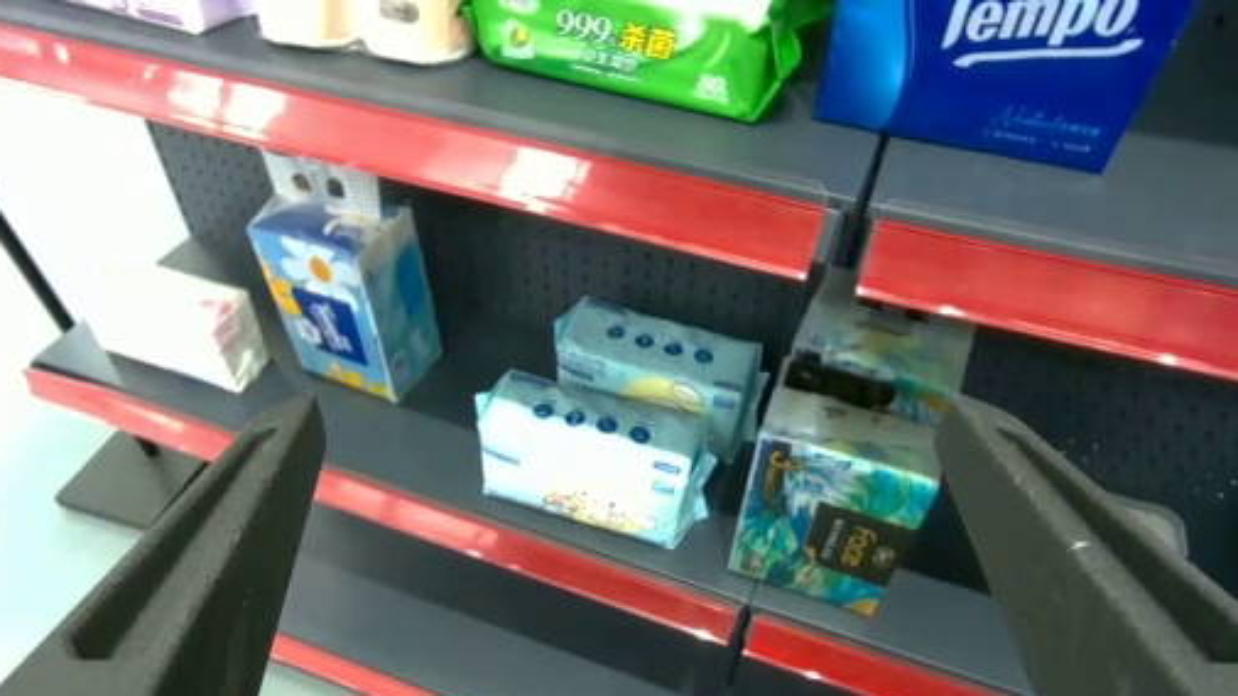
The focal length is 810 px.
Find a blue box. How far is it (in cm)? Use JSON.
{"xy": [354, 292], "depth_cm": 75.6}
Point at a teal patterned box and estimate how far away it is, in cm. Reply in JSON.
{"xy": [846, 491], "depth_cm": 59.3}
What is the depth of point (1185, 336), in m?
0.377
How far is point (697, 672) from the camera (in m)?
1.038
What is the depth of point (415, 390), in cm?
86.5
